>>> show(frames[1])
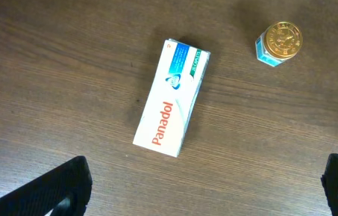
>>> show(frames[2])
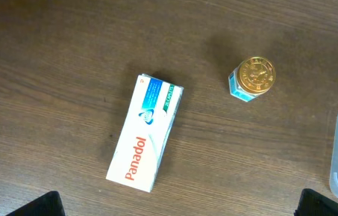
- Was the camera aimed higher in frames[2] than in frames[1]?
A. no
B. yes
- B
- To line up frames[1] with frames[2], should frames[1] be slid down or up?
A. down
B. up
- A
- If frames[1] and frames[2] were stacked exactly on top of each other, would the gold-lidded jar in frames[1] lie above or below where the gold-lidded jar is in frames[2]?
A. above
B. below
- A
